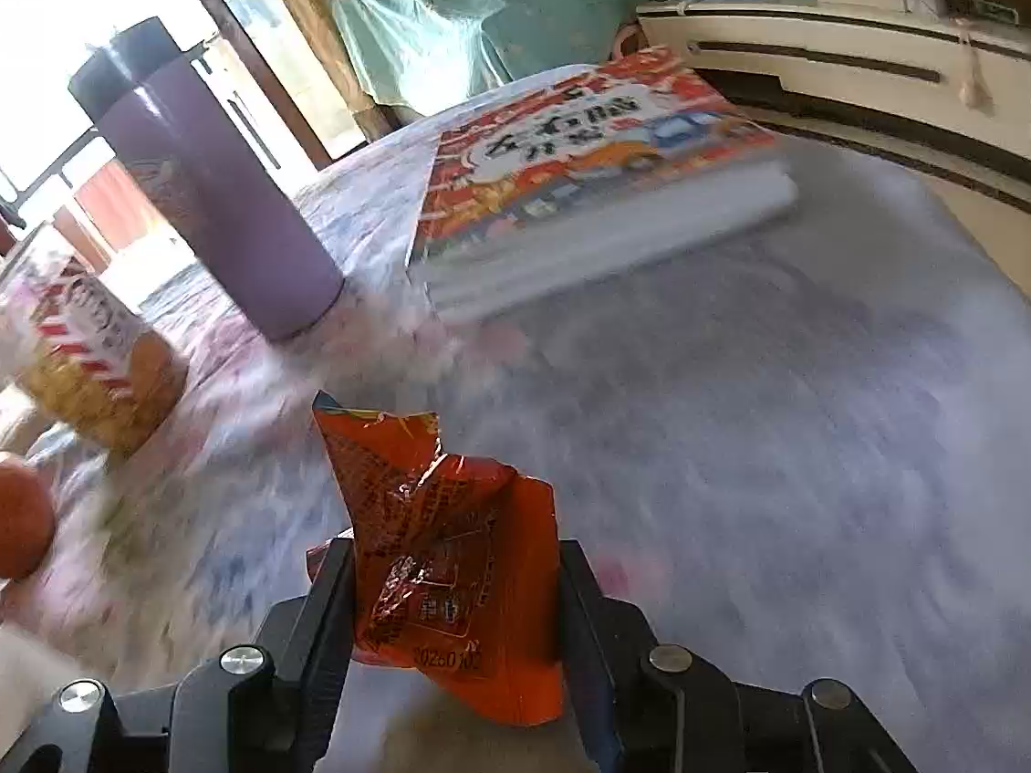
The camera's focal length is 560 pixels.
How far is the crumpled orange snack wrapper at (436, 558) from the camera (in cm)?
10.9
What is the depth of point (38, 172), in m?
2.565
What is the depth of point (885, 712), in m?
0.071
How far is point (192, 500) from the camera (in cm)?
24.4
